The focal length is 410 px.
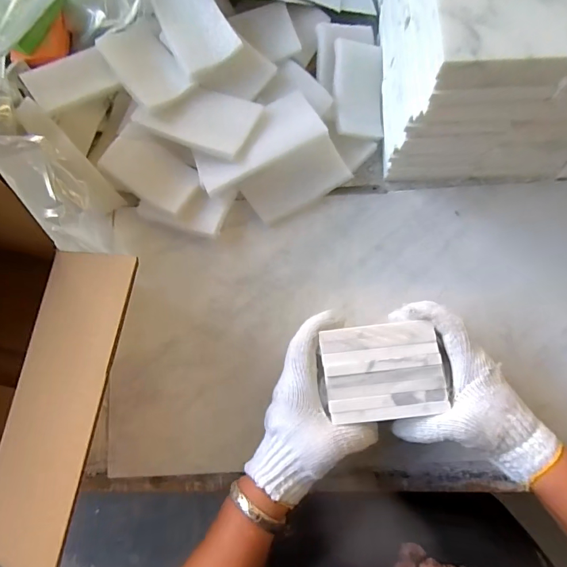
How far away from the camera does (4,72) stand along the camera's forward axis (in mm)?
493

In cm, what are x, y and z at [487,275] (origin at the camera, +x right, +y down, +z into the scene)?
(23.1, -0.9, 46.8)

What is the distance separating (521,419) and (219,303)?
1.027 feet

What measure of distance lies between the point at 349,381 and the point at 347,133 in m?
0.293

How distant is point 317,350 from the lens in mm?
365

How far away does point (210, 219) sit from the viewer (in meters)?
0.470

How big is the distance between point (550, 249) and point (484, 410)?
24.1 cm

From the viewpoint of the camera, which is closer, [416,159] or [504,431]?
[504,431]

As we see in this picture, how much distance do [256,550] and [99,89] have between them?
1.721 feet

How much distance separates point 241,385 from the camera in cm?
45.2

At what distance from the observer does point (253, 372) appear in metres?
0.454

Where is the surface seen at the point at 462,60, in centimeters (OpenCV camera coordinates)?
(13.3, -16.5, 30.8)

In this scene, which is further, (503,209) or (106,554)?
(106,554)

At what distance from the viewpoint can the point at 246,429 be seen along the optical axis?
1.453ft

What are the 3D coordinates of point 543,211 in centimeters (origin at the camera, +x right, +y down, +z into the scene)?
(30.3, -8.4, 48.3)

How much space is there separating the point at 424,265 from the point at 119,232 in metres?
0.357

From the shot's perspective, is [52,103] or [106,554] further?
[106,554]

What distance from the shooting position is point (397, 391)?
13.81 inches

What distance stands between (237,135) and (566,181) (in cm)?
39.2

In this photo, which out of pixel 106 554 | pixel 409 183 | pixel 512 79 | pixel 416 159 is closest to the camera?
pixel 512 79

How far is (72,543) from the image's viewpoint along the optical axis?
3.686ft

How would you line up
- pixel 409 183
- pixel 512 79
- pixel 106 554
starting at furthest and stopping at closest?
pixel 106 554 > pixel 409 183 > pixel 512 79

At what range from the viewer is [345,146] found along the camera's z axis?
0.491 m
